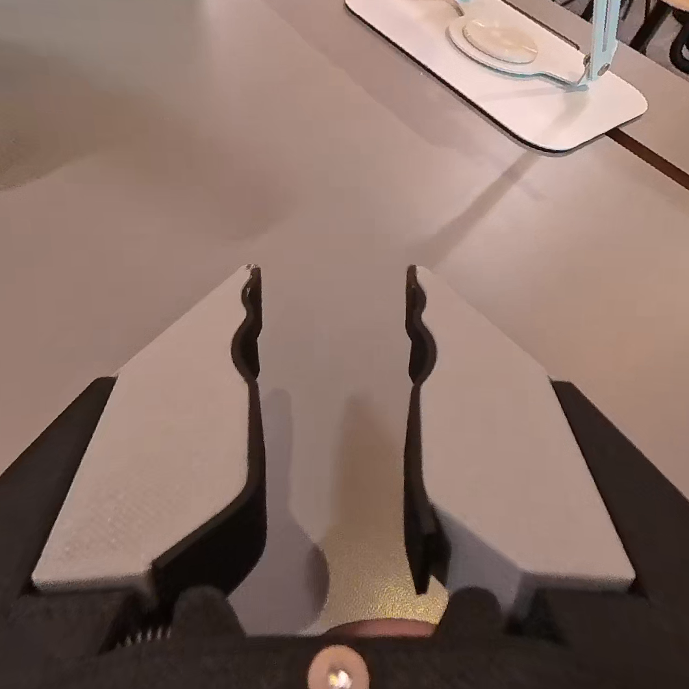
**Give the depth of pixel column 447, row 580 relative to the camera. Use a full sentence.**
The image puts pixel column 447, row 580 at a depth of 7.5 centimeters.

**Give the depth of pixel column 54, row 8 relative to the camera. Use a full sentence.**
The image puts pixel column 54, row 8 at a depth of 31.5 centimeters.

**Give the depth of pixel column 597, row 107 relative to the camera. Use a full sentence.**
The image puts pixel column 597, row 107 at a depth of 39.4 centimeters.

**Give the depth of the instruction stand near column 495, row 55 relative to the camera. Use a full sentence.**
The image puts the instruction stand near column 495, row 55 at a depth of 39.2 centimeters.

